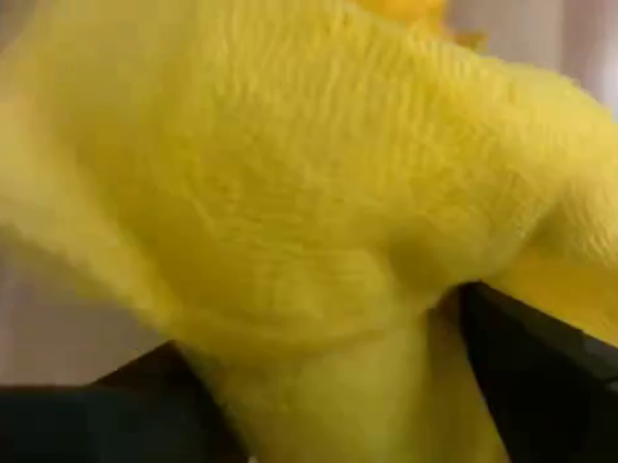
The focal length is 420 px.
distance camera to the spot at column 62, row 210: 78 millimeters
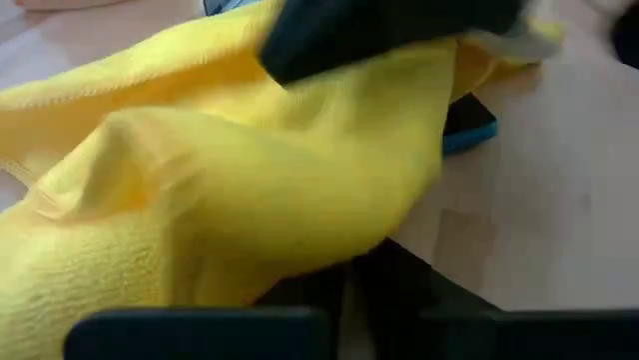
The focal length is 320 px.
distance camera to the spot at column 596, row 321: 35 millimeters
